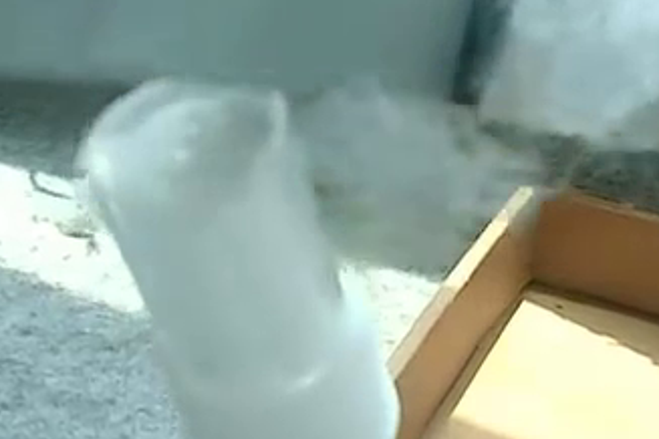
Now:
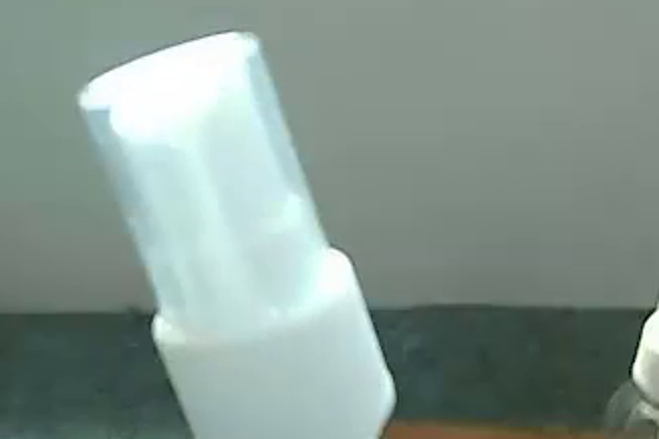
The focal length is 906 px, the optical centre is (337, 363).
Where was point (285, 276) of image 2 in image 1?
moved
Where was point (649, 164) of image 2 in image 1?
out of view
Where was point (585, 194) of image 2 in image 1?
out of view
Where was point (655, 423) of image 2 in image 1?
out of view
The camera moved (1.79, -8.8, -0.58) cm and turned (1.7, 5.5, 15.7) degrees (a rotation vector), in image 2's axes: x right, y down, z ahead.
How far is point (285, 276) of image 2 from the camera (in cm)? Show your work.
In image 1: it moved, so can't triangulate
Depth by eye ≈ 9.0 cm
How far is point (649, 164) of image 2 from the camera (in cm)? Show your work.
In image 1: out of view, so can't triangulate
Depth by eye ≈ 39.0 cm
